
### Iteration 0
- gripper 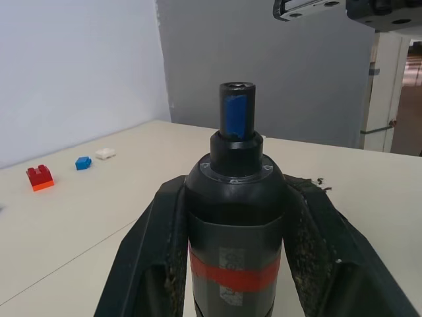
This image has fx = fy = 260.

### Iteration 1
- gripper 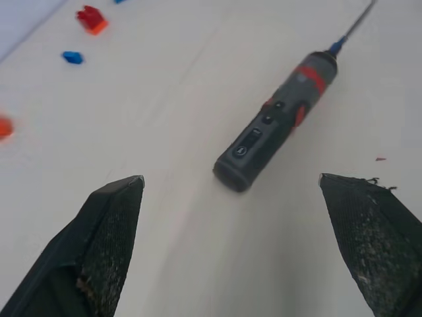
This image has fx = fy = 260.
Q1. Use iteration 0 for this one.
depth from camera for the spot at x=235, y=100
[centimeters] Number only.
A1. 7.0

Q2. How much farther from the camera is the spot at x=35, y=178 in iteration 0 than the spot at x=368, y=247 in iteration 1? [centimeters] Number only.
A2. 36.2

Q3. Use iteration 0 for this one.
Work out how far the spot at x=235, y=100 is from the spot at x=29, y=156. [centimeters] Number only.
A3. 66.4

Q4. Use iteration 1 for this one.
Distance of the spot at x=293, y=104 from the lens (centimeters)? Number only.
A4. 21.8

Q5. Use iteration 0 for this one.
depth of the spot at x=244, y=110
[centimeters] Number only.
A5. 7.1

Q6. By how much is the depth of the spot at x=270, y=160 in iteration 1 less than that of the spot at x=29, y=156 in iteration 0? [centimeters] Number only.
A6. 34.5

